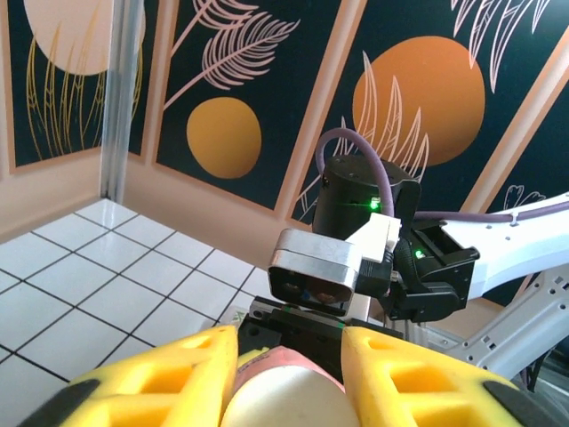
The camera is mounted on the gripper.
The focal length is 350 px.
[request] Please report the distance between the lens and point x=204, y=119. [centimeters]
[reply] 76.4 centimeters
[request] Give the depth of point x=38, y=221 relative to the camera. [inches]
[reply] 27.5 inches
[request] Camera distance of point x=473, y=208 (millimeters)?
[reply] 677 millimeters
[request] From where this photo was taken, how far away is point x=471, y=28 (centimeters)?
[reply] 57.3 centimeters
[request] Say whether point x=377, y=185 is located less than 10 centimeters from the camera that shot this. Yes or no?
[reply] no
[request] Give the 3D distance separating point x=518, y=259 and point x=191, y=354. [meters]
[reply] 0.325 meters
